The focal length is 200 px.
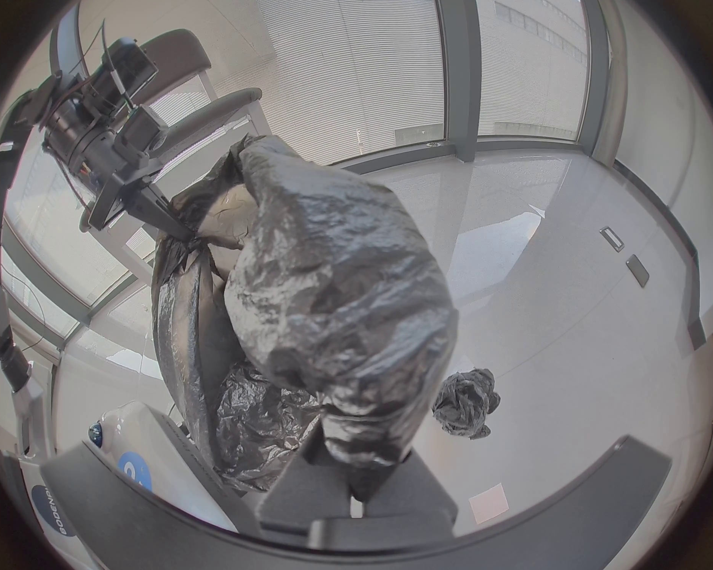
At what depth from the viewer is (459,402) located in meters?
0.191

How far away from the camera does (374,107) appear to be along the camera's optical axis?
662mm

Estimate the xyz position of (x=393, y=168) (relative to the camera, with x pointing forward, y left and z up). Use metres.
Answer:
(0.830, -0.173, 0.544)

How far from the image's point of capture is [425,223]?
58.2cm

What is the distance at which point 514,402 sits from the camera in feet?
0.899

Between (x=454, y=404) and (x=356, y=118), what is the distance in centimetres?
99.8

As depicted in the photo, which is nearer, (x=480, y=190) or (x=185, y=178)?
(x=185, y=178)

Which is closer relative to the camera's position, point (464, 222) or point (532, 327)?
point (532, 327)

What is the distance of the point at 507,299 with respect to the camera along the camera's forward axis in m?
0.393

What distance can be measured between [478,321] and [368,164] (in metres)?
0.773

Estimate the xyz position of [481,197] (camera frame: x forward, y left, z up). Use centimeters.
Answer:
(61.7, -46.5, 32.5)

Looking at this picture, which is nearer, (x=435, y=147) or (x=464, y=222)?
(x=464, y=222)

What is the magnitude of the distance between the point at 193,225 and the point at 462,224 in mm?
646

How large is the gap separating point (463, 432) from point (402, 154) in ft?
3.250

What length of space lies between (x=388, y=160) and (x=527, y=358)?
89.2 cm

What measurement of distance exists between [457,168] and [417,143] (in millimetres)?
241

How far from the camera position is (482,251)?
1.584 ft

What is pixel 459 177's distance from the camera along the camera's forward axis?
715 mm

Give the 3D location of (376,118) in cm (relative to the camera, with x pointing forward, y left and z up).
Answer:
(70.5, -8.9, 73.2)

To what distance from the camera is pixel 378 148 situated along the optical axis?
81.8cm

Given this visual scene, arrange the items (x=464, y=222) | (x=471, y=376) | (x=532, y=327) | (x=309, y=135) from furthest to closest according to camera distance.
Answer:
(x=309, y=135)
(x=464, y=222)
(x=532, y=327)
(x=471, y=376)

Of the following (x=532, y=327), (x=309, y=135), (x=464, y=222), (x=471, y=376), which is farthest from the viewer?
(x=309, y=135)

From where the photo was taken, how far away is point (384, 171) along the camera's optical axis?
82.4 cm
